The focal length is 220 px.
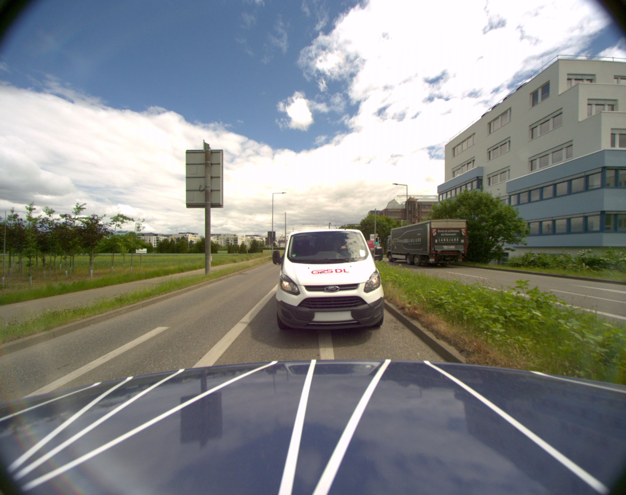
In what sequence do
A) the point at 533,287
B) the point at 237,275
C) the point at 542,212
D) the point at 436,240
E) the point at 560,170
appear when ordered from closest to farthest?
the point at 533,287
the point at 237,275
the point at 436,240
the point at 560,170
the point at 542,212

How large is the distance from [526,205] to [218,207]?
104 ft

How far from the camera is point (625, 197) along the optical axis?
18.2 meters

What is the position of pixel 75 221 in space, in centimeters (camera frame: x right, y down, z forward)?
(-2105, -250, 1935)

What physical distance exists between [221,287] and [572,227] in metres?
32.8

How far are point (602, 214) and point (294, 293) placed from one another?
28.8 meters

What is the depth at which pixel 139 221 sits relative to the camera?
1965cm

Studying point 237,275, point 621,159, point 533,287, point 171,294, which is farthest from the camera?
point 621,159

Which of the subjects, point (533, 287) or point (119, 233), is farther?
point (119, 233)

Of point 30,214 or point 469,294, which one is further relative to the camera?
point 30,214

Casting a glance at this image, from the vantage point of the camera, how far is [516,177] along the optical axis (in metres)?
26.8

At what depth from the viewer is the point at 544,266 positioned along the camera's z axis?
1727cm

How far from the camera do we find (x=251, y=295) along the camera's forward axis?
26.3 ft

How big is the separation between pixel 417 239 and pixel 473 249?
12.3 ft

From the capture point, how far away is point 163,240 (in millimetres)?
70697

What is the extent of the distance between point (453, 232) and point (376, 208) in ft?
110

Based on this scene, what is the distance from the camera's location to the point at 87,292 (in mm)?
11725

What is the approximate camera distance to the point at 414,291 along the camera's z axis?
5664 millimetres

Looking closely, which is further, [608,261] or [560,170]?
[560,170]

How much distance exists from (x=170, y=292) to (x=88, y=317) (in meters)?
2.74

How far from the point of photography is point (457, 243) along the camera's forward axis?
1434 cm

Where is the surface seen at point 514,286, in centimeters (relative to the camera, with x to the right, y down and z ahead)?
(808, 148, 887)

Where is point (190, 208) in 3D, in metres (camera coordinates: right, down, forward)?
(-7.44, -2.50, 13.25)
